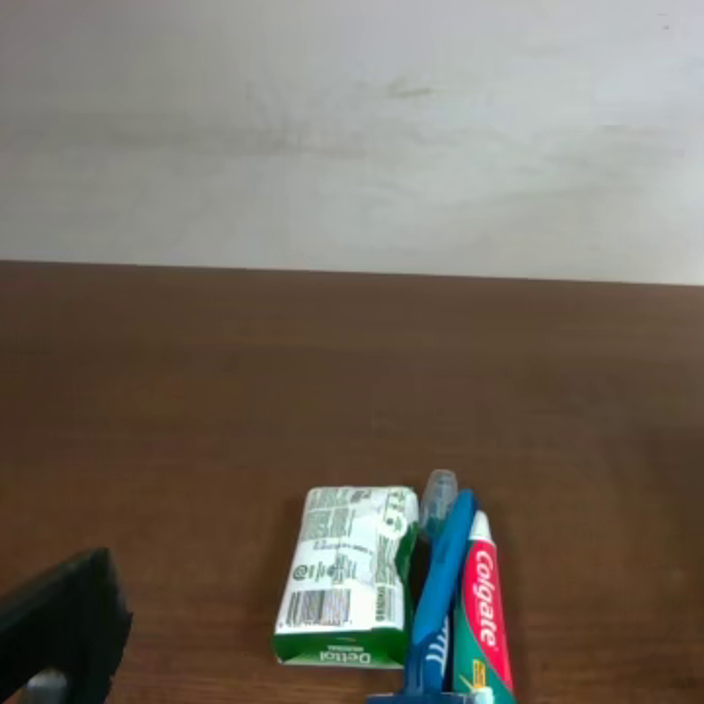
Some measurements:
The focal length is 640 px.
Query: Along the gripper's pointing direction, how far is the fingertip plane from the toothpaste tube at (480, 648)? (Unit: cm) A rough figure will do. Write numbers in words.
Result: ten centimetres
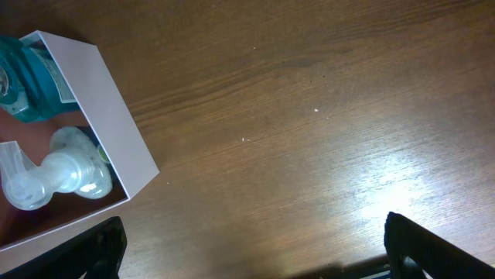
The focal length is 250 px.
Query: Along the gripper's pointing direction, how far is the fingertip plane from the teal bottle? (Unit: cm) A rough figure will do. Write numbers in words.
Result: fifteen centimetres
